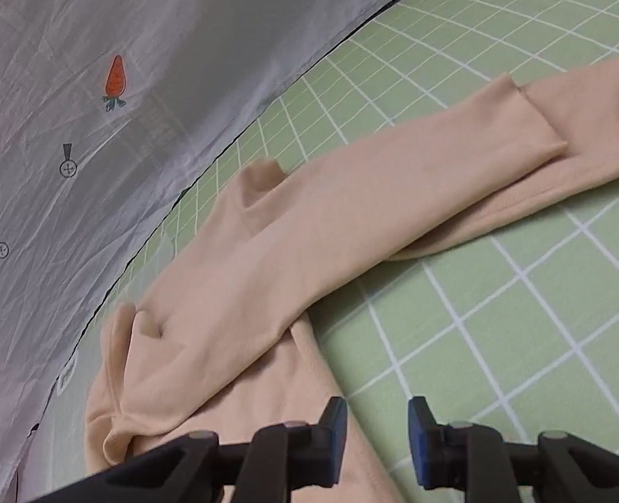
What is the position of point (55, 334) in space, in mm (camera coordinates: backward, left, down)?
(-654, 451, 128)

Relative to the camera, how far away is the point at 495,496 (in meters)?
0.057

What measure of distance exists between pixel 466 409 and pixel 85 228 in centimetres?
61.5

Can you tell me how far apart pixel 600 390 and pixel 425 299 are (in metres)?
0.103

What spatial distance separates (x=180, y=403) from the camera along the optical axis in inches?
11.61

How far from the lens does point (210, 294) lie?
326 millimetres

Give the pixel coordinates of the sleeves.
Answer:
(448, 163)

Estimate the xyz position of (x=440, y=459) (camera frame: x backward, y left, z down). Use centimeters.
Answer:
(-8.6, -2.8, 4.7)

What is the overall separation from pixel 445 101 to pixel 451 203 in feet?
0.404

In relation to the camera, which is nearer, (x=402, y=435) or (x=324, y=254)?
(x=402, y=435)

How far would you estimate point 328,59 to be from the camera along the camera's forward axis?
50.5cm

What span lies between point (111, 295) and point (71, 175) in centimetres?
18.8

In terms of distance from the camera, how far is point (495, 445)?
0.077 m

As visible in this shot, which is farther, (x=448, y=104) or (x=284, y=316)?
(x=448, y=104)

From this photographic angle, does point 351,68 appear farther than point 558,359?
Yes

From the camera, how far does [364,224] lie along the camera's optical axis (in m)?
0.244

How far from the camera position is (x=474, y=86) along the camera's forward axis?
286mm

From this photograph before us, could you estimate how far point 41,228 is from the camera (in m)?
0.584
